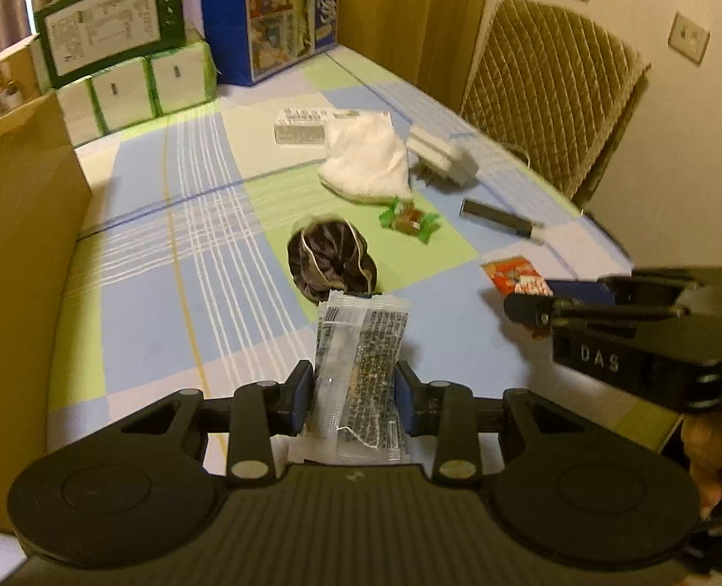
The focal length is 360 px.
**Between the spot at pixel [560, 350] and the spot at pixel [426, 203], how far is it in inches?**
8.6 inches

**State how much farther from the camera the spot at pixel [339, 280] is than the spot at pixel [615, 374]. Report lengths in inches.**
4.3 inches

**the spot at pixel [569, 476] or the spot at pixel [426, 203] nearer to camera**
the spot at pixel [569, 476]

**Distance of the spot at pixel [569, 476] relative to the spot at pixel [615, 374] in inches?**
2.7 inches

